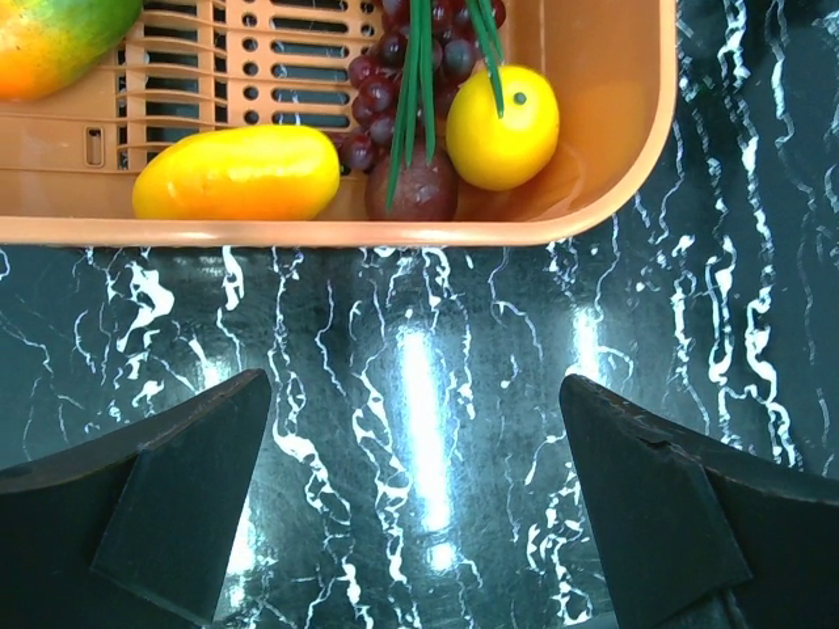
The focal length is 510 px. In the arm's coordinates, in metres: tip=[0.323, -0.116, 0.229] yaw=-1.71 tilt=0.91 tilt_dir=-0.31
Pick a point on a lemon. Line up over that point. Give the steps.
Lemon: pixel (502, 127)
Going straight down, the gripper lands at: (352, 354)
Gap right in the picture ≈ 0.066 m
Gap up in the picture ≈ 0.121 m
Picture right, in the arm's axes = (cos(yaw), sin(yaw)) = (cos(-1.71), sin(-1.71)) = (-0.139, -0.990)
Picture up, in the arm's axes = (-sin(yaw), cos(yaw)) = (0.990, -0.139)
Move = gap right × picture right + gap up × picture up = 0.066 × (-0.139, -0.990) + 0.121 × (0.990, -0.139) = (0.111, -0.082) m
Goal = tip + move = (0.323, -0.116) + (0.111, -0.082) = (0.434, -0.198) m
Distance to move = √(0.111² + (-0.082)²) = 0.138 m
Lined up already (within 0.02 m)? 0.138 ≥ 0.02, so no
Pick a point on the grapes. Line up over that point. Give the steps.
Grapes: pixel (380, 93)
Going straight down, the gripper lands at: (352, 354)
Gap right in the picture ≈ 0.008 m
Gap up in the picture ≈ 0.154 m
Picture right, in the arm's axes = (cos(yaw), sin(yaw)) = (cos(-1.71), sin(-1.71)) = (-0.139, -0.990)
Picture up, in the arm's axes = (-sin(yaw), cos(yaw)) = (0.990, -0.139)
Move = gap right × picture right + gap up × picture up = 0.008 × (-0.139, -0.990) + 0.154 × (0.990, -0.139) = (0.151, -0.029) m
Goal = tip + move = (0.323, -0.116) + (0.151, -0.029) = (0.474, -0.145) m
Distance to move = √(0.151² + (-0.029)²) = 0.154 m
Lined up already (within 0.02 m)? 0.154 ≥ 0.02, so no
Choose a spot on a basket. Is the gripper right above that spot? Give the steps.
Basket: pixel (616, 133)
Going straight down, the gripper lands at: (352, 354)
Gap right in the picture ≈ 0.114 m
Gap up in the picture ≈ 0.114 m
Picture right, in the arm's axes = (cos(yaw), sin(yaw)) = (cos(-1.71), sin(-1.71)) = (-0.139, -0.990)
Picture up, in the arm's axes = (-sin(yaw), cos(yaw)) = (0.990, -0.139)
Move = gap right × picture right + gap up × picture up = 0.114 × (-0.139, -0.990) + 0.114 × (0.990, -0.139) = (0.097, -0.129) m
Goal = tip + move = (0.323, -0.116) + (0.097, -0.129) = (0.420, -0.245) m
Distance to move = √(0.097² + (-0.129)²) = 0.161 m
Lined up (within 0.02 m)? 0.161 ≥ 0.02, so no
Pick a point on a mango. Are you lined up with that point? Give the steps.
Mango: pixel (51, 39)
Going straight down, the gripper lands at: (352, 354)
Gap right in the picture ≈ -0.162 m
Gap up in the picture ≈ 0.163 m
Picture right, in the arm's axes = (cos(yaw), sin(yaw)) = (cos(-1.71), sin(-1.71)) = (-0.139, -0.990)
Picture up, in the arm's axes = (-sin(yaw), cos(yaw)) = (0.990, -0.139)
Move = gap right × picture right + gap up × picture up = -0.162 × (-0.139, -0.990) + 0.163 × (0.990, -0.139) = (0.184, 0.138) m
Goal = tip + move = (0.323, -0.116) + (0.184, 0.138) = (0.507, 0.022) m
Distance to move = √(0.184² + 0.138²) = 0.230 m
Lined up (within 0.02 m)? 0.230 ≥ 0.02, so no
